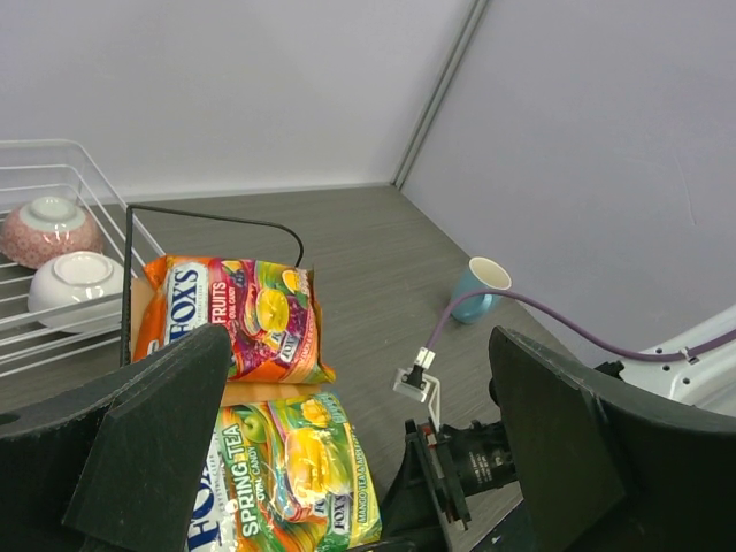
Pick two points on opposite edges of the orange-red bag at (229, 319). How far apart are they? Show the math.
Physical span ≈ 14.9 cm
Edge pixels: (145, 314), (320, 325)
Span in the image = sqrt((320 - 145)^2 + (325 - 314)^2) = 175 px
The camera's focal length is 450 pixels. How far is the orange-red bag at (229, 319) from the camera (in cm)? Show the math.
Depth = focal length * physical span / span in the image = 450 * 14.9 / 175 = 38.3 cm
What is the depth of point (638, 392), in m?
0.087
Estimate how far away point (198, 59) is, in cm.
67.4
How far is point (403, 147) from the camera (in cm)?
111.1
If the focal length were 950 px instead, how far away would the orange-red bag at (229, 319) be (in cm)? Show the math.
Depth = focal length * physical span / span in the image = 950 * 14.9 / 175 = 80.9 cm
